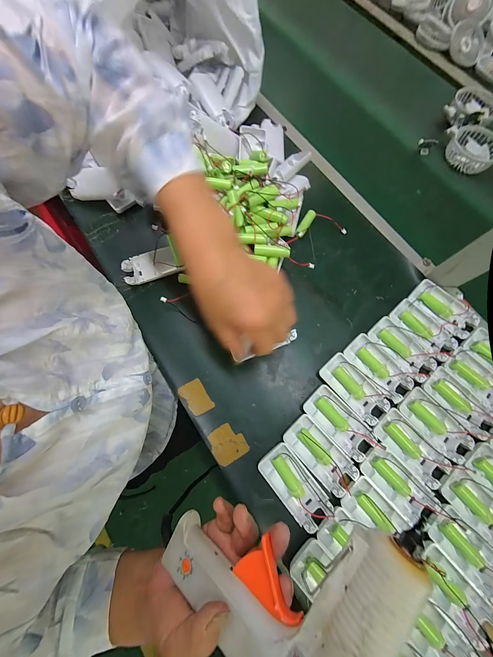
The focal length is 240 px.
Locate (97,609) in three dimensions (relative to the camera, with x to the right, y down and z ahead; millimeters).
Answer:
(-144, 272, 237)

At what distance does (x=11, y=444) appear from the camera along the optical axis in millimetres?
166

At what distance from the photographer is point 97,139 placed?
205 millimetres

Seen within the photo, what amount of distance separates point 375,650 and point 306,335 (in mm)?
274

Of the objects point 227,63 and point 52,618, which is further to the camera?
point 227,63

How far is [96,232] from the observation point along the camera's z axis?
1.280 ft

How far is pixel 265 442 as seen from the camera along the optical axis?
31.1 cm

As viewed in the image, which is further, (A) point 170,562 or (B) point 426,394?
(B) point 426,394

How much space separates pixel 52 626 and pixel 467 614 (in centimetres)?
42.1

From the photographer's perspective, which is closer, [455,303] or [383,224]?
[455,303]

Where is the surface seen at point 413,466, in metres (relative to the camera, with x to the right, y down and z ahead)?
(0.212, 0.174, 0.302)

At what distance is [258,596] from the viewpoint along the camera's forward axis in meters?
0.187

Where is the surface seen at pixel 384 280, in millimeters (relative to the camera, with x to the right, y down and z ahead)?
(219, -76, 373)

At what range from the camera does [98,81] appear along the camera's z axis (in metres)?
0.188

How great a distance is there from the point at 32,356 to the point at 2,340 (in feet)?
0.087

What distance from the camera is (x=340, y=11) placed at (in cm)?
56.2

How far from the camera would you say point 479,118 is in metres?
0.431

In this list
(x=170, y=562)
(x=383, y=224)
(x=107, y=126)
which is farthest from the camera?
(x=383, y=224)

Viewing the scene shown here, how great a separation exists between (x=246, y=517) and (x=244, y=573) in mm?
41

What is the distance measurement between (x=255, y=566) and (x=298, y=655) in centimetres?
5.1

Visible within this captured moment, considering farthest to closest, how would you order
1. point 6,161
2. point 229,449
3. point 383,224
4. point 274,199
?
1. point 383,224
2. point 274,199
3. point 229,449
4. point 6,161

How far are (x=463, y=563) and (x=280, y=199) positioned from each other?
494mm

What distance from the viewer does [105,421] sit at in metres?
0.225
